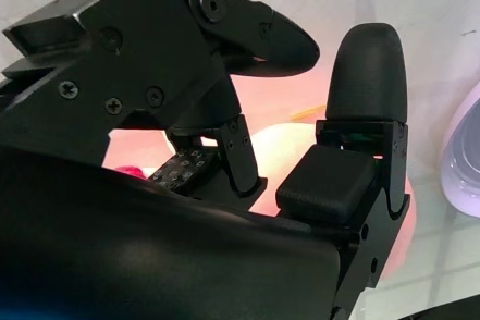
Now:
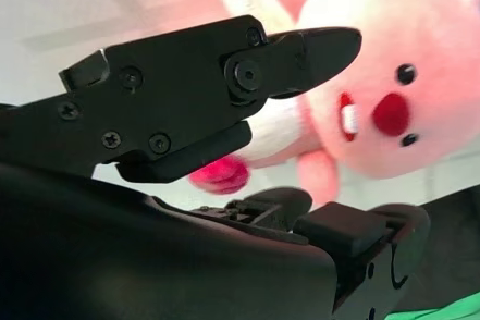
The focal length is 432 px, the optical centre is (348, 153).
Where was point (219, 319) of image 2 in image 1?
on the gripper
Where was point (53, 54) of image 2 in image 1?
out of view
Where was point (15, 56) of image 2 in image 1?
out of view
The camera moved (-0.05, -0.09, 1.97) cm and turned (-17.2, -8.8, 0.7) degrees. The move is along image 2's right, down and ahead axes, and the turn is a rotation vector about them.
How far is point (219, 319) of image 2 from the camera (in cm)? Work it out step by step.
In image 1: it moves with the camera, so can't triangulate
Depth ≈ 6.8 cm
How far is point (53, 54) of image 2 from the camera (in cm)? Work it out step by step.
In image 1: out of view, so can't triangulate
Depth ≈ 25.8 cm
